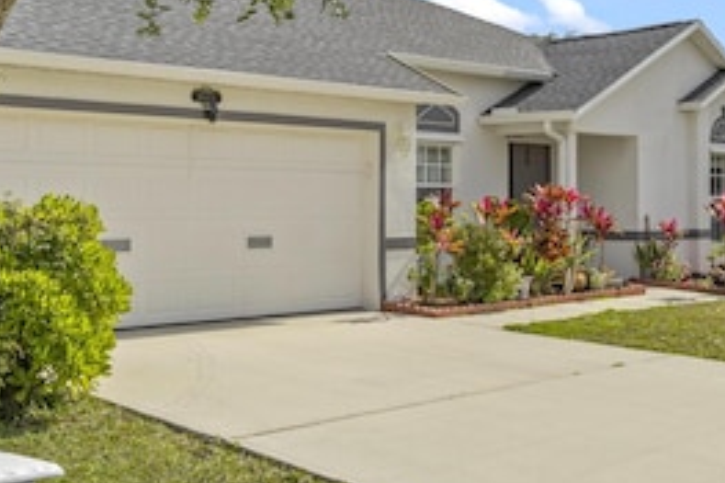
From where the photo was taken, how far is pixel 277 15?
16.0 feet

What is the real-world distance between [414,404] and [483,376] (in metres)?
1.34

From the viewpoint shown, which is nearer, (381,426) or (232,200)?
(381,426)

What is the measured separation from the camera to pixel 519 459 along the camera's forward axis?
619 cm

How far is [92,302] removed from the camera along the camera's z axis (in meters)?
7.32

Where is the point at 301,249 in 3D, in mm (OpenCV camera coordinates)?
(-784, 92, 12719)

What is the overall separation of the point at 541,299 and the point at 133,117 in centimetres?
676

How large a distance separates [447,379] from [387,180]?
195 inches

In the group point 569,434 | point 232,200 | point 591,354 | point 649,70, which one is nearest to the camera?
point 569,434

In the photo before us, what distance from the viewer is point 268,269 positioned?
12378 mm

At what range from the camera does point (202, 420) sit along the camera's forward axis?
23.3 ft

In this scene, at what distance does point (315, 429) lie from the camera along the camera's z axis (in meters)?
6.93

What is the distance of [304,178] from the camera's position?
1263cm

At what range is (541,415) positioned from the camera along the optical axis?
741cm

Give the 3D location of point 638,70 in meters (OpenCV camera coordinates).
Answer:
(4.87, -3.02, 16.84)

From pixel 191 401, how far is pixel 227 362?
1610 mm

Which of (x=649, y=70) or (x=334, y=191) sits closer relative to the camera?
(x=334, y=191)

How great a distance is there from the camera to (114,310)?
294 inches

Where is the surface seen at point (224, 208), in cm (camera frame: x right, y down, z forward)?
(-167, -42, 1183)

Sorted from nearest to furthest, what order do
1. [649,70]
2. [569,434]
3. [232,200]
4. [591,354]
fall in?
[569,434] → [591,354] → [232,200] → [649,70]

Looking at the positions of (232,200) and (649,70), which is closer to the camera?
(232,200)

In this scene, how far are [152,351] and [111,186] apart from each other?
2.10m

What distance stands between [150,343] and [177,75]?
9.72 ft
